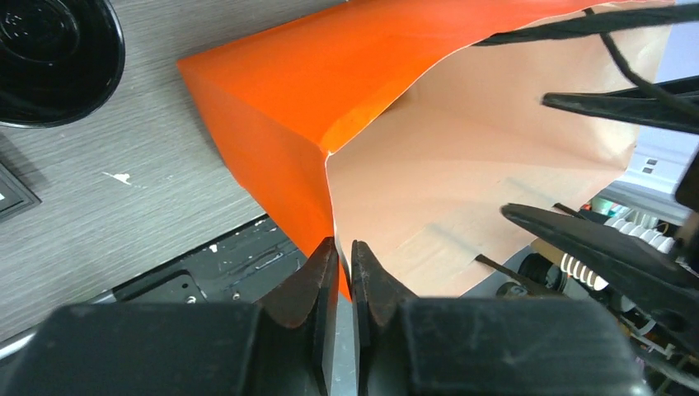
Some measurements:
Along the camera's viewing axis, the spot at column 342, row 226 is 9.9 inches out.
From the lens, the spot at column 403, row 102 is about 16.1 inches away.
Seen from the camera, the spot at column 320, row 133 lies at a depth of 4.5 inches.
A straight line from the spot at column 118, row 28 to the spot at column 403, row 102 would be 11.6 inches long.
